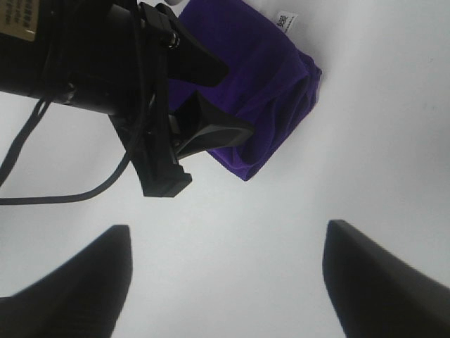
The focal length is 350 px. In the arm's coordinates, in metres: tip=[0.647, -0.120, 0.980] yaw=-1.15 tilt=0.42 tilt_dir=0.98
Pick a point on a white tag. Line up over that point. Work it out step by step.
White tag: at (285, 21)
Going straight down, the gripper lands at: (274, 185)
Offset right in the picture ≈ 0.010 m
Offset up in the picture ≈ 0.159 m
Picture right, in the arm's axes = (cos(yaw), sin(yaw)) = (cos(-1.15), sin(-1.15)) = (0.408, -0.913)
Picture up, in the arm's axes = (-sin(yaw), cos(yaw)) = (0.913, 0.408)
Move = offset right × picture right + offset up × picture up = 0.010 × (0.408, -0.913) + 0.159 × (0.913, 0.408) = (0.149, 0.056) m
Goal = tip + move = (0.647, -0.120) + (0.149, 0.056) = (0.796, -0.064) m
Length of the move = √(0.149² + 0.056²) = 0.159 m
Already lined up (within 0.02 m)? 0.159 ≥ 0.02, so no
